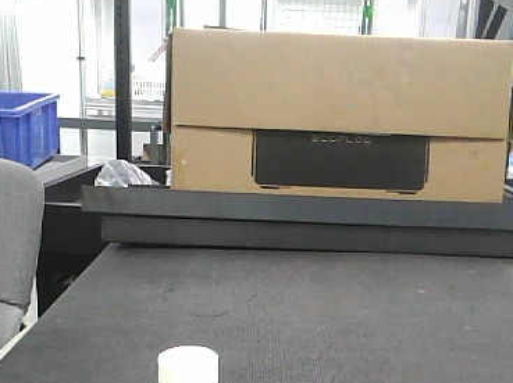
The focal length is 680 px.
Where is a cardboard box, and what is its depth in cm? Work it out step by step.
Location: (277, 113)
Edges: (170, 108), (508, 122)
Size in the image = √((508 - 170)² + (122 - 108)²) = 338 px
True size ≈ 46.1 cm
Distance from the camera = focal length · true size / size in the image = 680 · 46.1 / 338 = 92.7 cm
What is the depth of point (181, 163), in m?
0.946
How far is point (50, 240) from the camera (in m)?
1.369
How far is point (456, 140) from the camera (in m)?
0.943
